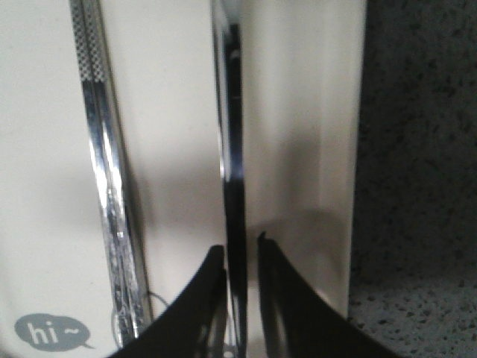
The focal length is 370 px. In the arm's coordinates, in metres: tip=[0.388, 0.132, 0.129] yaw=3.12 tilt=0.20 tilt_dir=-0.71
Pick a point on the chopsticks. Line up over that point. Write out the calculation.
Chopsticks: at (105, 171)
Spot straight below the gripper: (249, 258)
Gap right in the image ≈ -0.050 m
Gap up in the image ≈ 0.029 m
Image right, in the arm's axes = (cos(yaw), sin(yaw)) = (cos(3.12), sin(3.12)) = (-1.000, 0.022)
Image up, in the arm's axes = (-sin(yaw), cos(yaw)) = (-0.022, -1.000)
Move = gap right × image right + gap up × image up = -0.050 × (-1.000, 0.022) + 0.029 × (-0.022, -1.000) = (0.049, -0.030) m
Target = tip + move = (0.388, 0.132) + (0.049, -0.030) = (0.437, 0.102) m
Distance to move = √(0.049² + (-0.030)²) = 0.057 m
Lined up before moving (within 0.02 m)? 0.057 ≥ 0.02, so no
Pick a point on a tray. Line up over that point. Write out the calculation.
Tray: at (298, 112)
Spot straight below the gripper: (249, 258)
Gap right in the image ≈ 0.016 m
Gap up in the image ≈ 0.048 m
Image right, in the arm's axes = (cos(yaw), sin(yaw)) = (cos(3.12), sin(3.12)) = (-1.000, 0.022)
Image up, in the arm's axes = (-sin(yaw), cos(yaw)) = (-0.022, -1.000)
Move = gap right × image right + gap up × image up = 0.016 × (-1.000, 0.022) + 0.048 × (-0.022, -1.000) = (-0.017, -0.048) m
Target = tip + move = (0.388, 0.132) + (-0.017, -0.048) = (0.371, 0.084) m
Distance to move = √((-0.017)² + (-0.048)²) = 0.051 m
Lined up before moving (within 0.02 m)? 0.051 ≥ 0.02, so no
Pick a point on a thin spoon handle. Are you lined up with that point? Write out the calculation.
Thin spoon handle: at (229, 134)
Spot straight below the gripper: (249, 258)
Gap right in the image ≈ -0.005 m
Gap up in the image ≈ 0.042 m
Image right, in the arm's axes = (cos(yaw), sin(yaw)) = (cos(3.12), sin(3.12)) = (-1.000, 0.022)
Image up, in the arm's axes = (-sin(yaw), cos(yaw)) = (-0.022, -1.000)
Move = gap right × image right + gap up × image up = -0.005 × (-1.000, 0.022) + 0.042 × (-0.022, -1.000) = (0.004, -0.042) m
Target = tip + move = (0.388, 0.132) + (0.004, -0.042) = (0.392, 0.090) m
Distance to move = √(0.004² + (-0.042)²) = 0.042 m
Lined up (within 0.02 m)? 0.042 ≥ 0.02, so no
